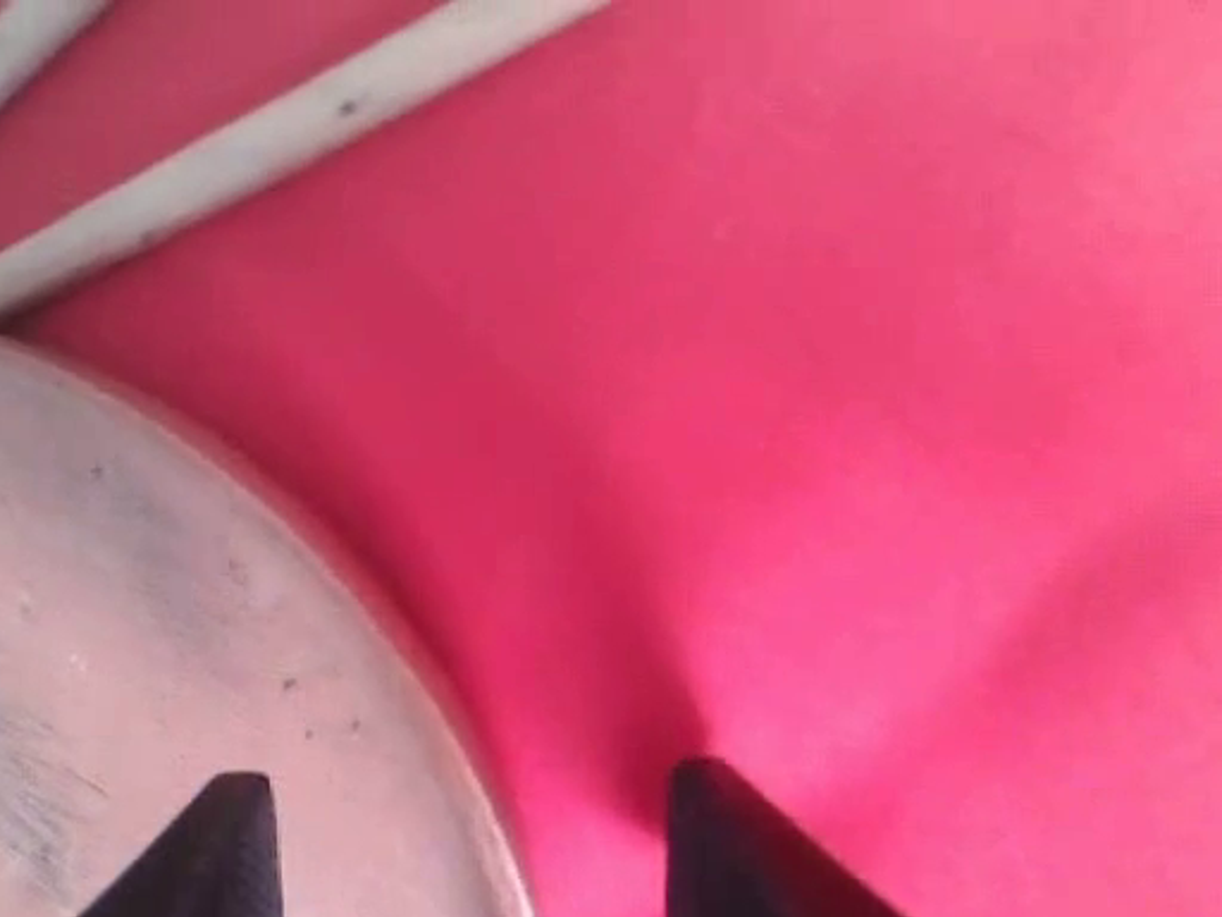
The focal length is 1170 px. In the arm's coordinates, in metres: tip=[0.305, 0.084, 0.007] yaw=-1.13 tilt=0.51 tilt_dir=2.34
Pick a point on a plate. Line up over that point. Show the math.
Plate: at (8, 669)
Going straight down, the gripper lands at: (516, 788)
Gap right in the image ≈ -0.076 m
Gap up in the image ≈ -0.011 m, after correcting for the viewing angle (in raw pixels, the point is above the landing spot)
Image right, in the arm's axes = (cos(yaw), sin(yaw)) = (cos(-1.13), sin(-1.13)) = (0.427, -0.904)
Image up, in the arm's axes = (-sin(yaw), cos(yaw)) = (0.904, 0.427)
Move = gap right × image right + gap up × image up = -0.076 × (0.427, -0.904) + (-0.011) × (0.904, 0.427) = (-0.042, 0.064) m
Goal = tip + move = (0.305, 0.084) + (-0.042, 0.064) = (0.263, 0.148) m
Distance to move = √((-0.042)² + 0.064²) = 0.077 m
Lined up to begin with (within 0.02 m)? 0.077 ≥ 0.02, so no
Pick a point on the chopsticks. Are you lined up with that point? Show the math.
Chopsticks: at (247, 156)
Going straight down, the gripper lands at: (516, 788)
Gap right in the image ≈ -0.039 m
Gap up in the image ≈ 0.061 m
Image right, in the arm's axes = (cos(yaw), sin(yaw)) = (cos(-1.13), sin(-1.13)) = (0.427, -0.904)
Image up, in the arm's axes = (-sin(yaw), cos(yaw)) = (0.904, 0.427)
Move = gap right × image right + gap up × image up = -0.039 × (0.427, -0.904) + 0.061 × (0.904, 0.427) = (0.038, 0.061) m
Goal = tip + move = (0.305, 0.084) + (0.038, 0.061) = (0.343, 0.145) m
Distance to move = √(0.038² + 0.061²) = 0.072 m
Lined up (within 0.02 m)? 0.072 ≥ 0.02, so no
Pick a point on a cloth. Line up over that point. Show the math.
Cloth: at (889, 359)
Going straight down, the gripper lands at: (516, 788)
Gap right in the image ≈ 0.027 m
Gap up in the image ≈ 0.053 m
Image right, in the arm's axes = (cos(yaw), sin(yaw)) = (cos(-1.13), sin(-1.13)) = (0.427, -0.904)
Image up, in the arm's axes = (-sin(yaw), cos(yaw)) = (0.904, 0.427)
Move = gap right × image right + gap up × image up = 0.027 × (0.427, -0.904) + 0.053 × (0.904, 0.427) = (0.059, -0.002) m
Goal = tip + move = (0.305, 0.084) + (0.059, -0.002) = (0.364, 0.082) m
Distance to move = √(0.059² + (-0.002)²) = 0.059 m
Lined up to begin with (within 0.02 m)? 0.059 ≥ 0.02, so no
